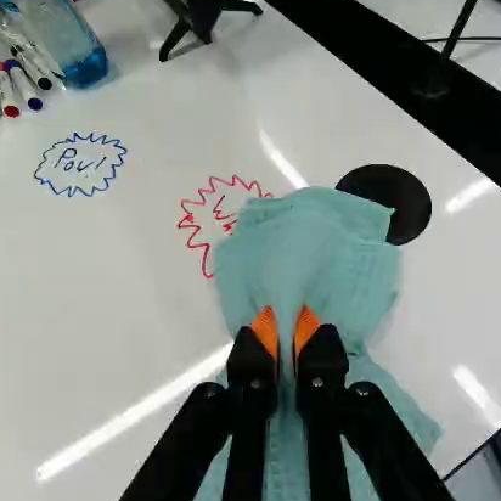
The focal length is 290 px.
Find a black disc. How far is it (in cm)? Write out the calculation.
Position in the image: (399, 196)
Edge pixels: (361, 166), (423, 230)
Span in the image = √((423 − 361)² + (230 − 166)²) = 89 px
True span ≈ 8.7 cm
Distance from the camera = focal length × true span / span in the image = 290 × 8.7 / 89 = 28.3 cm
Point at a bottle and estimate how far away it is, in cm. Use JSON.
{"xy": [66, 37], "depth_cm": 32.6}
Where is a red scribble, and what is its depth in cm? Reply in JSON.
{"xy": [201, 245], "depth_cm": 27.3}
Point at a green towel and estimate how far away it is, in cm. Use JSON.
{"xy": [307, 249], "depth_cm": 21.5}
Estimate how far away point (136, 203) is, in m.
0.299
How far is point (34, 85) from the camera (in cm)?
38.3
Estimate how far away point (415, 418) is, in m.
0.185
